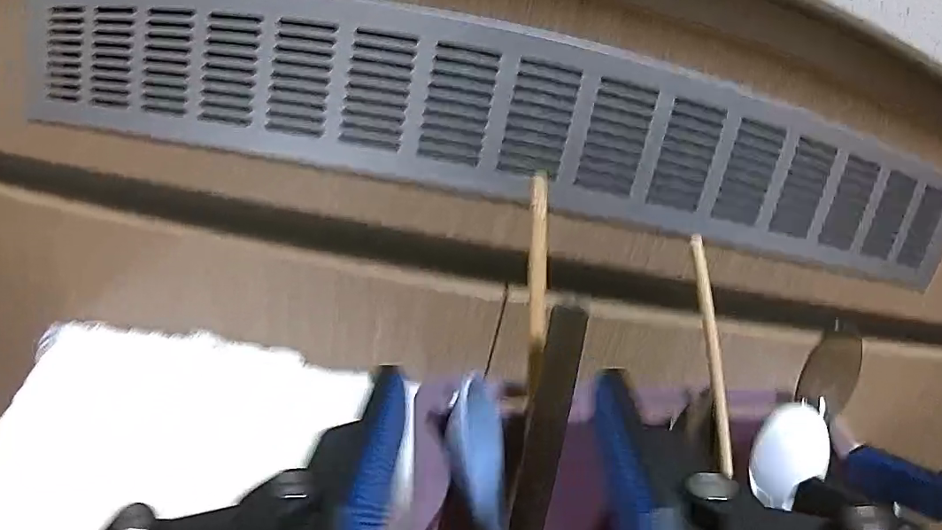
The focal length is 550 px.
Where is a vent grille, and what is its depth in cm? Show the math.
Position in the image: (335, 82)
Endpoints: (479, 193), (511, 26)
Size in pixels = √((511 − 479)² + (193 − 26)²) = 170 px
Actual size ≈ 7.9 cm
Depth = focal length × actual size ÷ size in pixels = 550 × 7.9 ÷ 170 = 25.6 cm
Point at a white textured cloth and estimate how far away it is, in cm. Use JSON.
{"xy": [177, 426], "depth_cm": 24.6}
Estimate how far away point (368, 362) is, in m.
0.303
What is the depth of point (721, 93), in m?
0.240
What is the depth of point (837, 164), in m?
0.256
